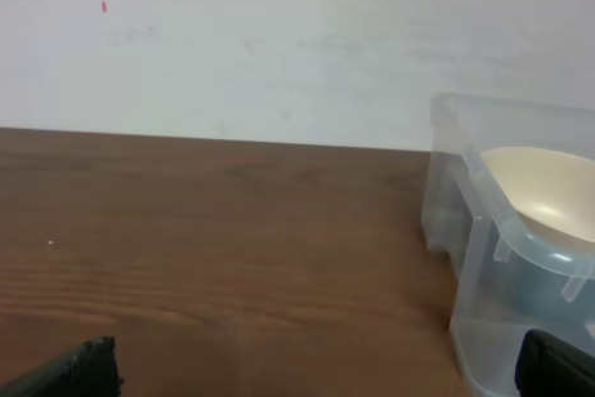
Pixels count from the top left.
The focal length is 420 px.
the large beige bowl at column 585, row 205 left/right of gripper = Right.
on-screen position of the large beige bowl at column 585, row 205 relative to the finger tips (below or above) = Above.
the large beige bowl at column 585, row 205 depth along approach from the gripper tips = 28.7 centimeters.
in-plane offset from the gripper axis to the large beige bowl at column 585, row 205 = Right 26.3 centimeters; down 10.2 centimeters.
